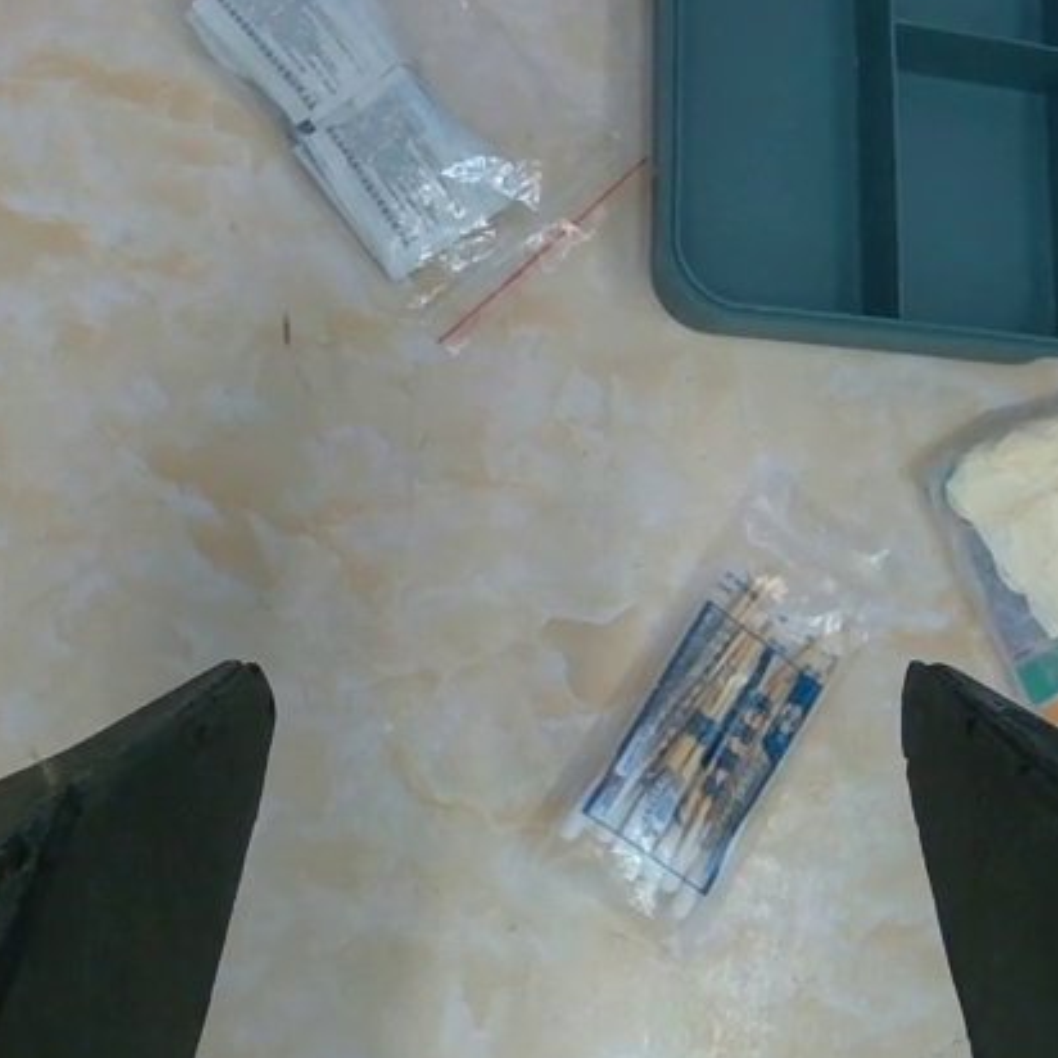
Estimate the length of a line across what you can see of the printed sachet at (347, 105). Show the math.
Real size ≈ 4.3 cm
Edge pixels: (293, 148), (405, 61)
Apparent size = √((405 − 293)² + (148 − 61)²) = 142 px
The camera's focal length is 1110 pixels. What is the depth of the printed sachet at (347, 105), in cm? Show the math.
Distance from the camera = focal length × real size ÷ apparent size = 1110 × 4.3 ÷ 142 = 33.6 cm
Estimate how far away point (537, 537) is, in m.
0.332
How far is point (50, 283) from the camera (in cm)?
31.0
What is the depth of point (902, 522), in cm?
36.0
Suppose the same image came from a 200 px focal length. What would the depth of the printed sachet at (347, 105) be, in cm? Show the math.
Distance from the camera = focal length × real size ÷ apparent size = 200 × 4.3 ÷ 142 = 6.1 cm
